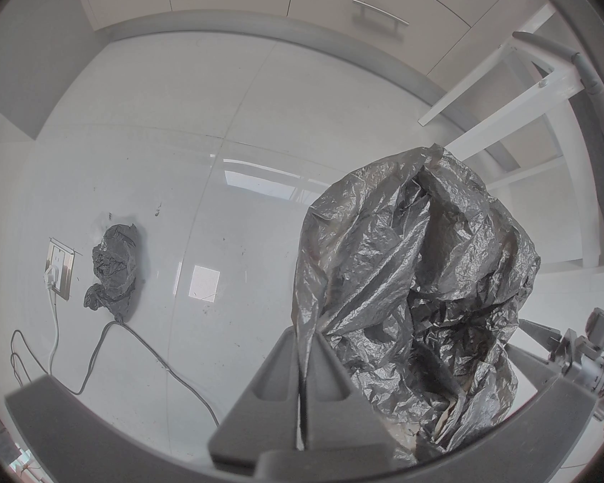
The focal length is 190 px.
distance from camera to the spot at pixel (x=422, y=86)?
About 448 millimeters from the camera.

Is the spot at pixel (x=163, y=253) farther from the camera than the spot at pixel (x=233, y=120)? Answer yes or no.
No.

I wonder if the spot at pixel (x=243, y=355) is further away from the camera than the spot at pixel (x=430, y=86). Answer yes or no.
No.

